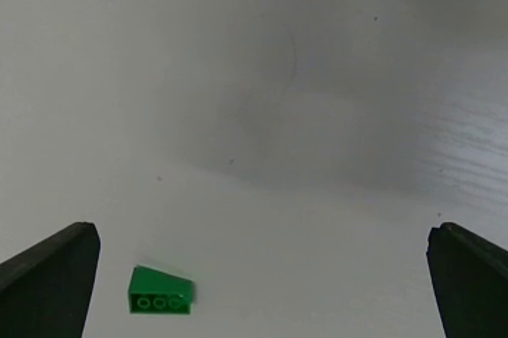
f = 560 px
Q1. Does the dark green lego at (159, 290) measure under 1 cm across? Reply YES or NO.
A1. NO

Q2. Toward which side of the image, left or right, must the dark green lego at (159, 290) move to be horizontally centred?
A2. right

